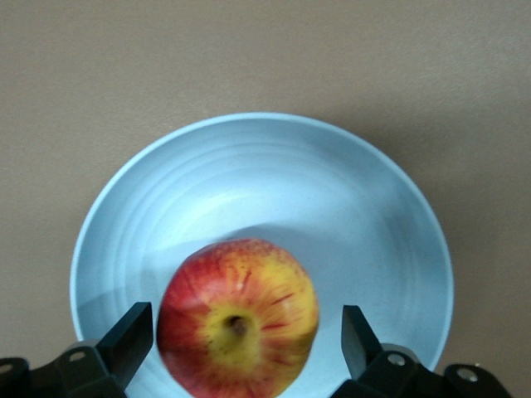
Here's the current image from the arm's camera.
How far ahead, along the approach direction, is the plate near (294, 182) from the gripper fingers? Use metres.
0.018 m
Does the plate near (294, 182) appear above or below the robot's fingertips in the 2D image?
above
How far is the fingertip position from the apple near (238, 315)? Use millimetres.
35 mm
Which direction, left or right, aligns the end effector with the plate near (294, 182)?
right
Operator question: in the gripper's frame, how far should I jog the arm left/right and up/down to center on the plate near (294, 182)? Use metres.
right 0.025 m; up 0.072 m
